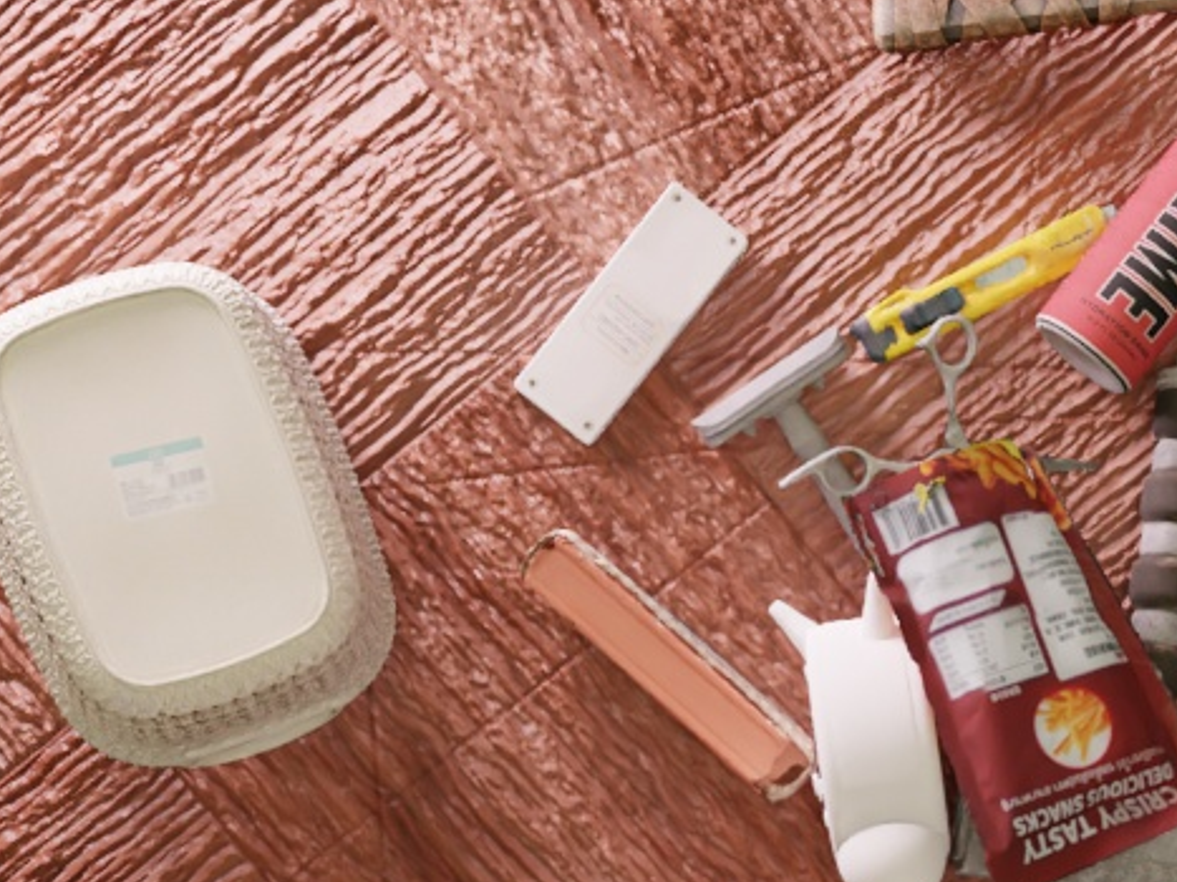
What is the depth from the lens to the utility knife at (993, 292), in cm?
120.3
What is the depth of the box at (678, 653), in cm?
119.0
